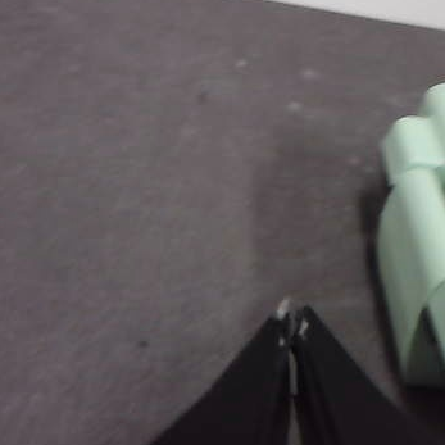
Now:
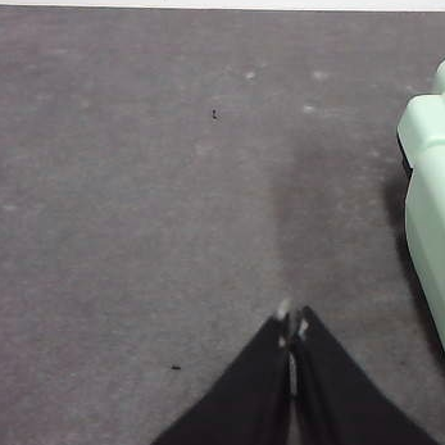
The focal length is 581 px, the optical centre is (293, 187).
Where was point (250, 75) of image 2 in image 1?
[241, 63]
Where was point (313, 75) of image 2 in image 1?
[303, 73]
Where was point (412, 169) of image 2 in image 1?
[391, 187]
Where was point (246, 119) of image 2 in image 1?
[234, 108]
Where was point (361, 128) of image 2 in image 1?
[343, 134]
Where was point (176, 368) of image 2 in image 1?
[143, 345]
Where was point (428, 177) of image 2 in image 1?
[407, 198]
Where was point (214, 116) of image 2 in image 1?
[202, 100]
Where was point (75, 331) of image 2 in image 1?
[47, 297]
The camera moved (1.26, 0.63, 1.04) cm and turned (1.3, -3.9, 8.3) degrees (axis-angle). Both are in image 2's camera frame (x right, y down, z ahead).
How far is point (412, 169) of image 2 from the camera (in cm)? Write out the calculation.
In image 1: (391, 187)
Lens distortion: small
Without the rotation = (391, 187) rotated by (-1.3, 3.9, -8.3) degrees = (432, 183)
Shift in x = 432 - 412 = 20 px
Pixels from centre = 432 - 293 = 139 px
Depth = (focal length · move right - pixels from centre · move ahead) / shift = (581 · 1.26 - 139 · 1.04) / 20 = (732.06 - 144.56) / 20 = 587.5 / 20 = 29.4 cm
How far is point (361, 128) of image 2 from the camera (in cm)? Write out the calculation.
In image 1: (343, 134)
Lens distortion: small
Without the rotation = (343, 134) rotated by (-1.3, 3.9, -8.3) degrees = (376, 137)
Shift in x = 376 - 361 = 15 px
Pixels from centre = 376 - 293 = 83 px
Depth = (focal length · move right - pixels from centre · move ahead) / shift = (581 · 1.26 - 83 · 1.04) / 15 = (732.06 - 86.32) / 15 = 645.74 / 15 = 43.0 cm
